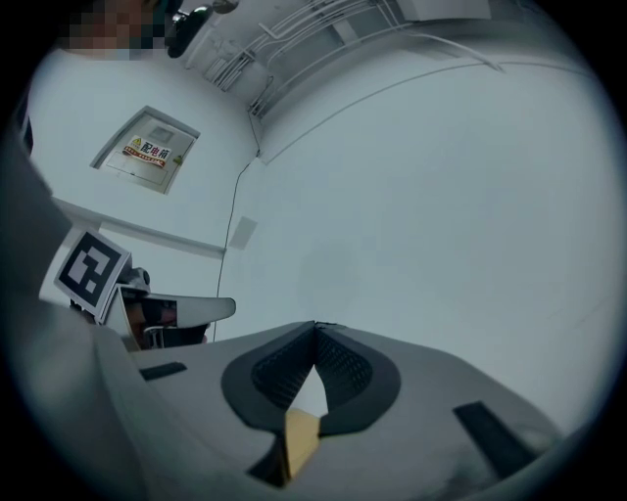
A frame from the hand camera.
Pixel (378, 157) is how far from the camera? about 45.7 cm
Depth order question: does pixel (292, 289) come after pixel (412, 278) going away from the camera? yes
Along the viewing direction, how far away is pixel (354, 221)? about 46.2 cm
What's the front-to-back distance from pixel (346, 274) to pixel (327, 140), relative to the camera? about 20.0 cm
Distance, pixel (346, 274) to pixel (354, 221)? about 17.0 cm
